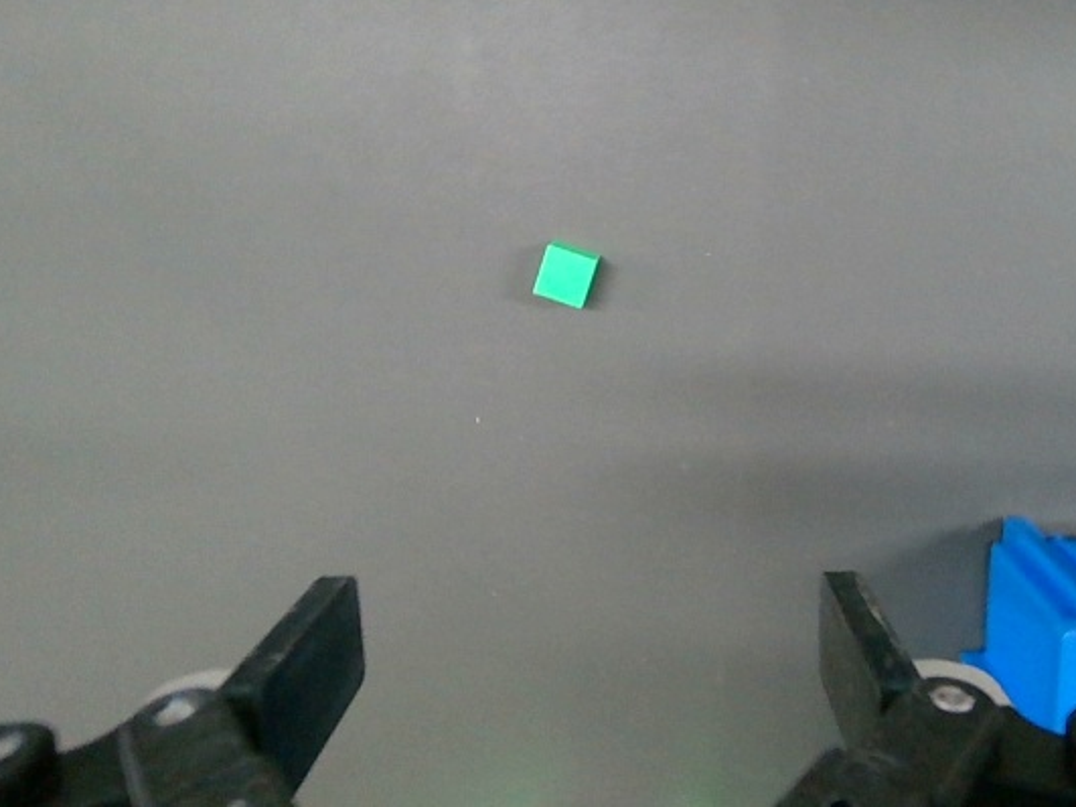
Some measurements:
**Question:** Width across the green cube, please.
1. 3.6 cm 2. 2.2 cm
**Answer:** 1.

